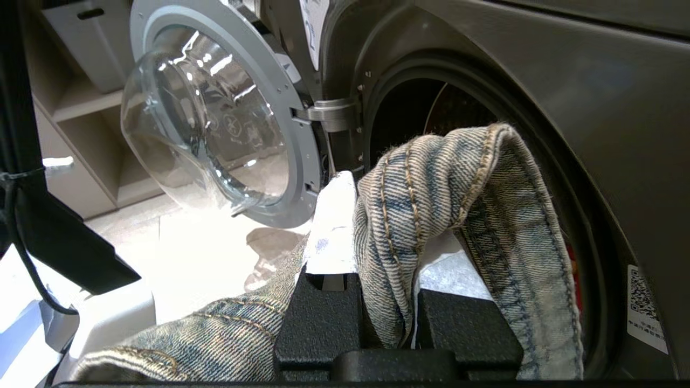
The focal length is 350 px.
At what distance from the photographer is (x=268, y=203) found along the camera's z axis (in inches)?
30.22

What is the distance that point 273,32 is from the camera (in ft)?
1.766

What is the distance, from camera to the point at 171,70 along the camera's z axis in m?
0.691

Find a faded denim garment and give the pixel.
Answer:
(431, 215)

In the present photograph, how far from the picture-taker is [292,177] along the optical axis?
0.666 meters

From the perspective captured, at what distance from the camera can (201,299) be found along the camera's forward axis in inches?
45.49

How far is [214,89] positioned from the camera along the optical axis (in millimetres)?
666

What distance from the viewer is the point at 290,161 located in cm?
64.4
